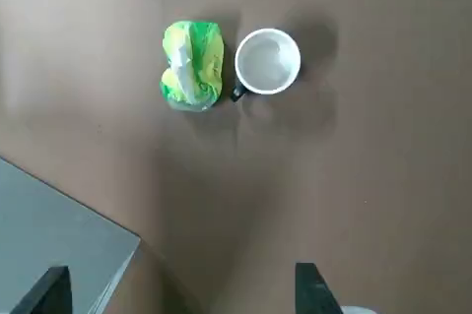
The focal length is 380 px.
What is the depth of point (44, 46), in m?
0.676
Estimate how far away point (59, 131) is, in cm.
68.9
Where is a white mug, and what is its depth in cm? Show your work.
Position in the image: (268, 54)
Edge pixels: (265, 93), (270, 27)
Size in pixels = sqrt((270 - 265)^2 + (93 - 27)^2) = 66 px
True size ≈ 10.5 cm
Depth = focal length * true size / size in pixels = 380 * 10.5 / 66 = 60.5 cm
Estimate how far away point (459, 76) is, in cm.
61.1
